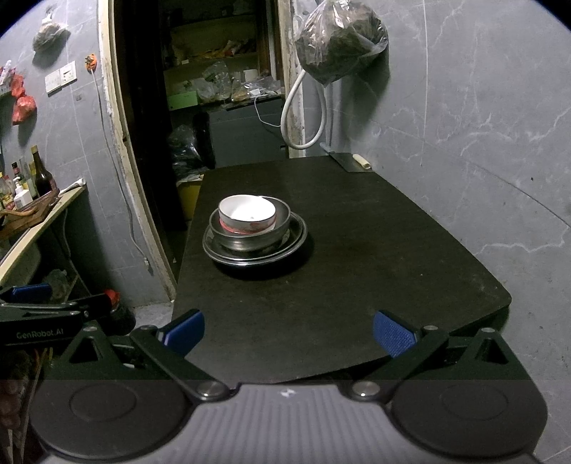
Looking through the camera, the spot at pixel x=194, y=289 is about 0.35 metres away.
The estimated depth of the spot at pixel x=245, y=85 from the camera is 1.39 metres.
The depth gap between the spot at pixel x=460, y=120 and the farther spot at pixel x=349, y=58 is 0.16 metres.
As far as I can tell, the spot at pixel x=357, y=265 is 0.38 metres from the camera.
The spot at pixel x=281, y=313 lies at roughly 0.31 metres from the camera.
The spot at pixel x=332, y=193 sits 0.59 metres from the camera.
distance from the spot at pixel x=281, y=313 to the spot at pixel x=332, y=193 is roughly 0.36 metres
